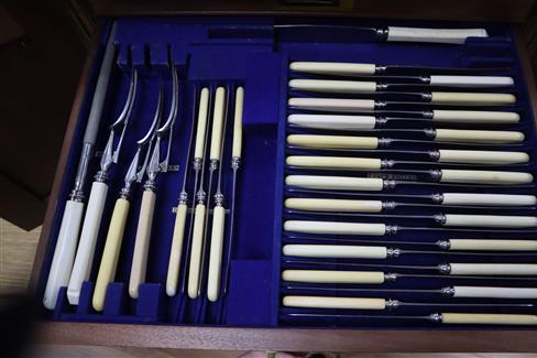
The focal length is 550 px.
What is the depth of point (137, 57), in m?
0.579
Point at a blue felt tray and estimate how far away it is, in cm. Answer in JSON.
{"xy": [267, 171], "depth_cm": 56.7}
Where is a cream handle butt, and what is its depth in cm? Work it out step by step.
Position in the image: (87, 241)
Opposite edges: (73, 304), (101, 183)
Size in pixels = √((101 − 73)² + (304 − 183)²) = 124 px
Actual size ≈ 11.4 cm
Depth = focal length × actual size / size in pixels = 550 × 11.4 / 124 = 50.6 cm
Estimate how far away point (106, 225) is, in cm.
53.4
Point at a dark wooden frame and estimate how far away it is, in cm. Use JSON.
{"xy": [320, 337], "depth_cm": 45.7}
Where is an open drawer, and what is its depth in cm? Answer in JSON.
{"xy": [278, 202], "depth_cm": 51.0}
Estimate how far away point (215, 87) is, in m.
0.597
